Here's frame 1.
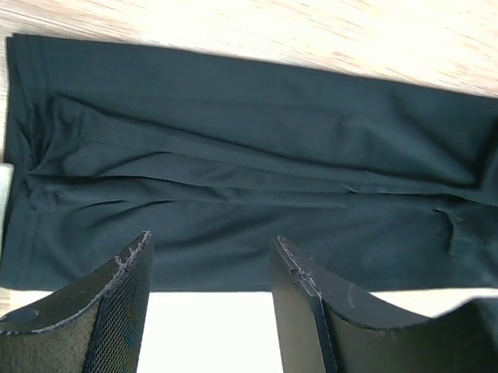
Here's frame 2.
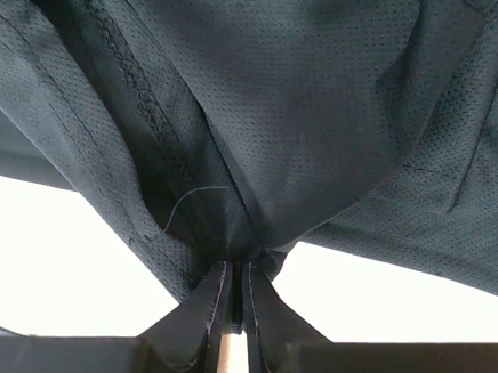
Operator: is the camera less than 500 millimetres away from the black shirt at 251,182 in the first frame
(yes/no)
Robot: Yes
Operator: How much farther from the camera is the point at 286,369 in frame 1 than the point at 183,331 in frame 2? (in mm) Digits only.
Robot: 35
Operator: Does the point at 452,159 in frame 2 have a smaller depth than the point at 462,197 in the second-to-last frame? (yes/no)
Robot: Yes
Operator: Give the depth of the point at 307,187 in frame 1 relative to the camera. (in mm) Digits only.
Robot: 336
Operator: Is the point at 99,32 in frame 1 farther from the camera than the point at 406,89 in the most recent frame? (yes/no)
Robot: Yes
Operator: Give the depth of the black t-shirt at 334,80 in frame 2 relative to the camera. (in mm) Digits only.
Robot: 118
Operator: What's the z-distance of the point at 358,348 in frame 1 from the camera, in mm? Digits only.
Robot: 61
